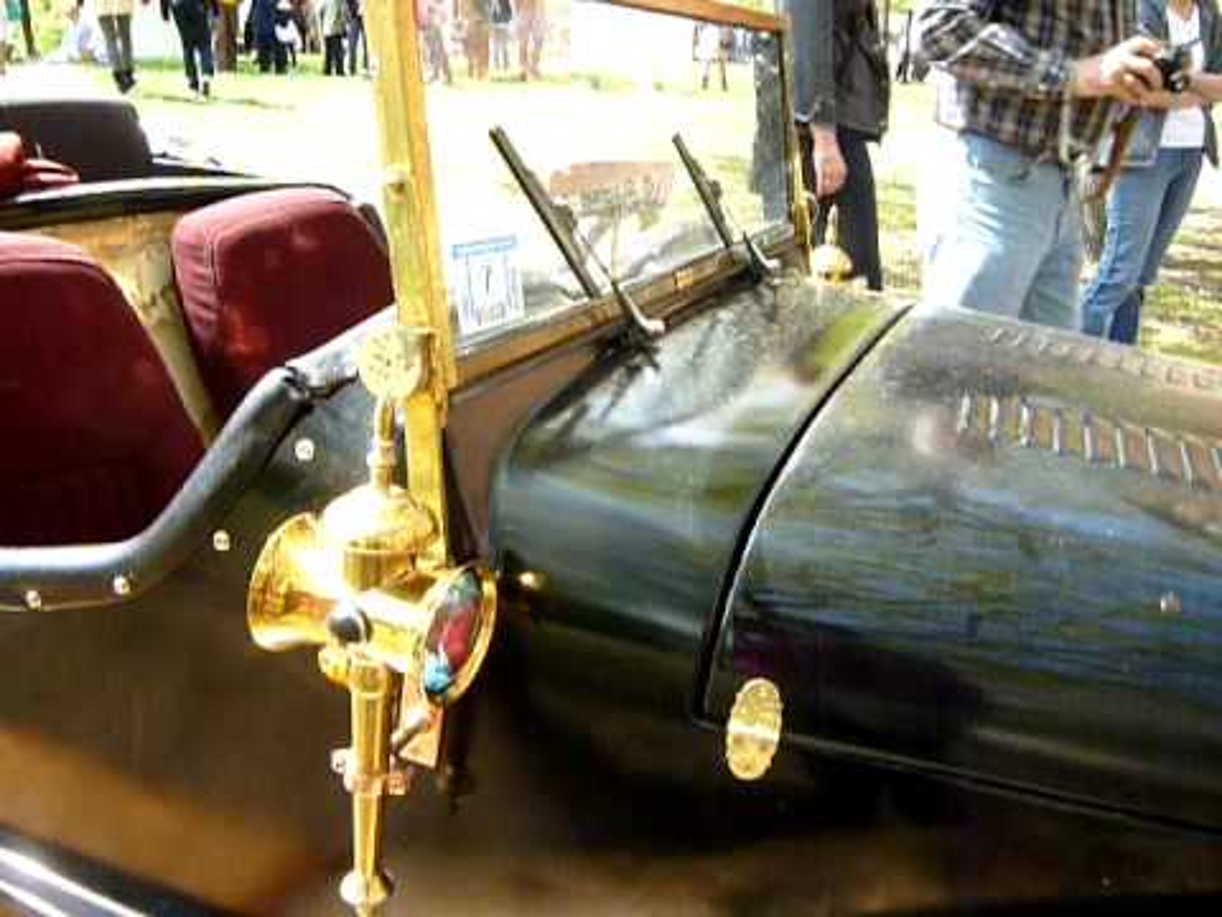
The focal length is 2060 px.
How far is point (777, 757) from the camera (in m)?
2.297
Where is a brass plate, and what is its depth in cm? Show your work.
Location: (754, 729)
Edges: (744, 778), (765, 678)
Apparent span = √((765 − 744)² + (778 − 678)²) = 102 px
Real span ≈ 11.2 cm
Distance = focal length × real span / apparent span = 2060 × 11.2 / 102 = 226.2 cm
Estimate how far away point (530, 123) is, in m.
2.667
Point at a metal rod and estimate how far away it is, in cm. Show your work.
Location: (546, 210)
Edges: (495, 128), (596, 294)
Apparent span = √((596 − 495)² + (294 − 128)²) = 194 px
Real span ≈ 25.0 cm
Distance = focal length × real span / apparent span = 2060 × 25.0 / 194 = 265.5 cm
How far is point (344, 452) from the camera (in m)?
2.405
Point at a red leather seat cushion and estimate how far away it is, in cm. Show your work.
Location: (273, 281)
Edges: (192, 337), (365, 222)
Apparent span = √((365 − 192)² + (337 − 222)²) = 208 px
Real span ≈ 36.7 cm
Distance = focal length × real span / apparent span = 2060 × 36.7 / 208 = 363.5 cm
